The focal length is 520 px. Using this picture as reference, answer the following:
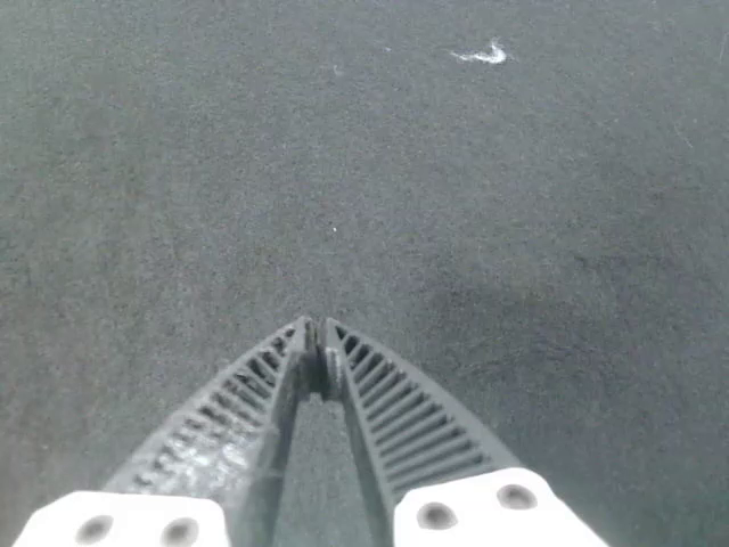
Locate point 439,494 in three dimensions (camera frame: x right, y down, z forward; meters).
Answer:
(0.012, 0.035, 0.079)

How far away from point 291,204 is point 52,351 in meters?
0.109

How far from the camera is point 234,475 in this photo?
8.5 cm

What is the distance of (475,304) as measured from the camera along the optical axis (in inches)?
7.57

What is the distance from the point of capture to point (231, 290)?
205 millimetres

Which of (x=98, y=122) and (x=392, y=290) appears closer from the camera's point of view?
(x=392, y=290)

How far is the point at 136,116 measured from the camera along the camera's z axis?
245 millimetres

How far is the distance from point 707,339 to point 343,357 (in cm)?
13.8

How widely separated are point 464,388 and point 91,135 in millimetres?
202

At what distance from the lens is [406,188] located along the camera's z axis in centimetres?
21.5

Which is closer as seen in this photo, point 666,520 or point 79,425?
point 666,520

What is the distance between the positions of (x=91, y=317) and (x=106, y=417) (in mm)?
41

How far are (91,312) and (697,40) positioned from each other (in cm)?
28.4

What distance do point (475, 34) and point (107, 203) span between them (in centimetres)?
18.4

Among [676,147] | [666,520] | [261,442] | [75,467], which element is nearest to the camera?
[261,442]

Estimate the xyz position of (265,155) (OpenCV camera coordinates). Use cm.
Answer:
(-4.1, -4.9, 22.9)

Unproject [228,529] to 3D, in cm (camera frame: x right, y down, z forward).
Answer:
(-1.9, 3.8, 7.6)

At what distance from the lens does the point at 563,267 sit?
0.195 meters

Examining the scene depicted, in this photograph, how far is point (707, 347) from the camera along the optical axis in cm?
17.9

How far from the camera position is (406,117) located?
22.9 cm

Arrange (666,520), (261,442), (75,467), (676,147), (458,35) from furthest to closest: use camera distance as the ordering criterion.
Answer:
(458,35) > (676,147) > (75,467) > (666,520) > (261,442)

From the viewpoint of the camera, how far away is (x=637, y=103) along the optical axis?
22.0 cm

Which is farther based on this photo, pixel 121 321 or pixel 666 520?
pixel 121 321
